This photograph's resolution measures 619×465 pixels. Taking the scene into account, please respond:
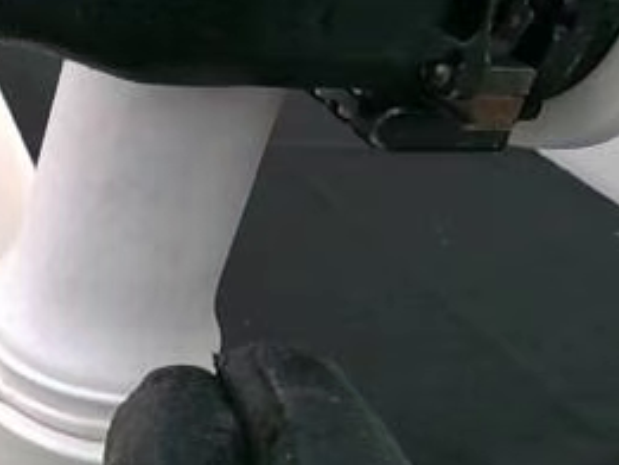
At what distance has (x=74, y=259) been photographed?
17.4cm

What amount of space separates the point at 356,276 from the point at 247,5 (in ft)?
0.837

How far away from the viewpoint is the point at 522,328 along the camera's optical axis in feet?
1.219

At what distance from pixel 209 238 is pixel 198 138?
0.023 m

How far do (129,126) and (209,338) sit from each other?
5.1 cm

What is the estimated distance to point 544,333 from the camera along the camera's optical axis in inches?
14.70

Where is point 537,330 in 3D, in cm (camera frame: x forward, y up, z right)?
(37.4, -3.7, 8.3)

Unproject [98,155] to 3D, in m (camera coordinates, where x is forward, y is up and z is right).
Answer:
(0.164, 0.013, -0.036)

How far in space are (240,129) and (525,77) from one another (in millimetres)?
47

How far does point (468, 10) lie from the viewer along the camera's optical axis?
13.3cm

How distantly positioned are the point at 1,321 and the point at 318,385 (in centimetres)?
11.3

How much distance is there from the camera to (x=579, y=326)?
0.388 metres

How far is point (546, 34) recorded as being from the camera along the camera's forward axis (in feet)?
0.468

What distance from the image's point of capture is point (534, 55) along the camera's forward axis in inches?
5.70

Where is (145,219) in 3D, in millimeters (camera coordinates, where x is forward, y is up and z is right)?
(170, 2, -29)

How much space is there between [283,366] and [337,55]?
51 millimetres

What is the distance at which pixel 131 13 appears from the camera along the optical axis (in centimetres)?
10.7

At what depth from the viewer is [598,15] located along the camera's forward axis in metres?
0.145
